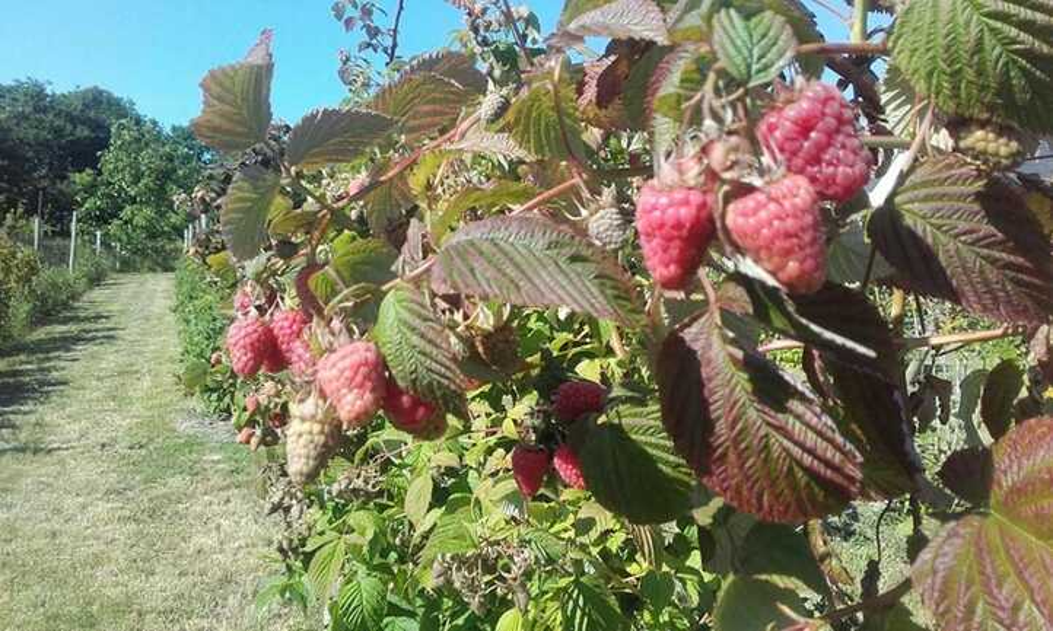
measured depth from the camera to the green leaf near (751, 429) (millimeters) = 313
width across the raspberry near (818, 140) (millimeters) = 19
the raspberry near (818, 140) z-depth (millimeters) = 296
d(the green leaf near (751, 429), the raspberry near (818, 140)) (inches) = 2.6
